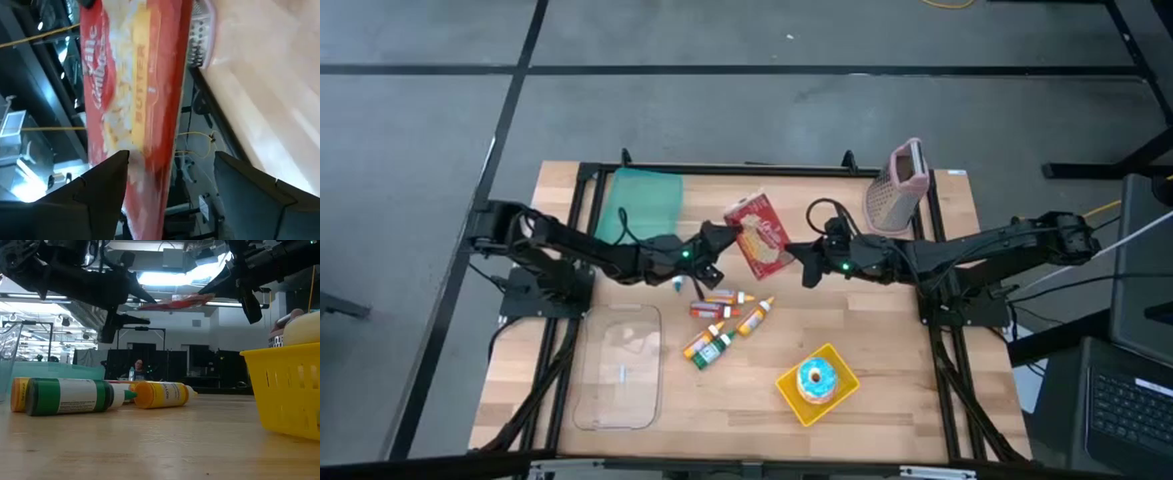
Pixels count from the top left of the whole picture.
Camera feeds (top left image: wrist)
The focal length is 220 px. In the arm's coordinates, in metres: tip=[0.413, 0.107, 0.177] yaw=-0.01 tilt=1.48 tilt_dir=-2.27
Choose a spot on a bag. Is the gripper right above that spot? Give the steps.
Bag: pixel (134, 87)
Where the gripper would land: (169, 159)
Offset right in the picture ~ -0.034 m
Offset up in the picture ~ 0.017 m
Picture right, in the arm's axes = (cos(yaw), sin(yaw)) = (cos(-0.01), sin(-0.01)) = (1.000, -0.010)
Picture up, in the arm's axes = (-sin(yaw), cos(yaw)) = (0.010, 1.000)
Move = offset right * picture right + offset up * picture up = -0.034 * (1.000, -0.010) + 0.017 * (0.010, 1.000) = (-0.034, 0.017) m
New position = tip + move = (0.413, 0.107) + (-0.034, 0.017) = (0.379, 0.124) m
Length of the move = sqrt((-0.034)**2 + 0.017**2) = 0.038 m
Lined up (within 0.02 m)? 0.038 >= 0.02, so no
